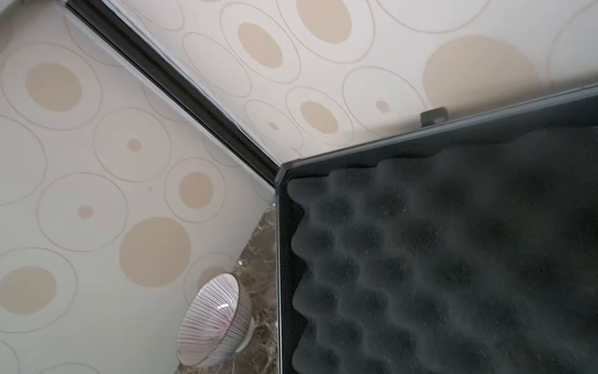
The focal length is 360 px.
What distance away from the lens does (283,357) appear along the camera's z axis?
313mm

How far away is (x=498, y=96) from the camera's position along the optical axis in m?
0.31

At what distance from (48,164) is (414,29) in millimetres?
490

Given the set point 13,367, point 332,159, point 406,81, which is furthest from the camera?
point 13,367

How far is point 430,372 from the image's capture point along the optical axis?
221 millimetres

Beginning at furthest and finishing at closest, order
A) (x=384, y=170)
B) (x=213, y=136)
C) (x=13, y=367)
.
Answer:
(x=213, y=136), (x=13, y=367), (x=384, y=170)

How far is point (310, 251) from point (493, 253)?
158 millimetres

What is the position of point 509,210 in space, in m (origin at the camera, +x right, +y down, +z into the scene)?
(0.124, 0.013, 0.194)

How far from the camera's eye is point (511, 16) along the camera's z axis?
24.8cm

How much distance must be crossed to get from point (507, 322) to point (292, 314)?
0.19 m

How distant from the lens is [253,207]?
0.70m

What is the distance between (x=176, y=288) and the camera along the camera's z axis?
0.62m

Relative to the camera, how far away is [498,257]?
0.20 metres

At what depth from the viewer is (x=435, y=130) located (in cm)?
21.4

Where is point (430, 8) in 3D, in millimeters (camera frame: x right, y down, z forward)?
(106, -132, 280)

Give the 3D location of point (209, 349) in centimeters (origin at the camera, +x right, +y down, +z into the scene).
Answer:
(-11.6, 20.2, 47.9)

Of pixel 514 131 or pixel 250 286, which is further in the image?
pixel 250 286

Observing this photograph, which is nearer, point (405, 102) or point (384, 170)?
point (384, 170)

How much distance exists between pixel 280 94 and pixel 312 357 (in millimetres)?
324

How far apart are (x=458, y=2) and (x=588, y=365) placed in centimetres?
24.0

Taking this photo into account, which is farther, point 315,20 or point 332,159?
point 315,20

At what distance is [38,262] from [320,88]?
16.84 inches

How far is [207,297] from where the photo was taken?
51.6 cm
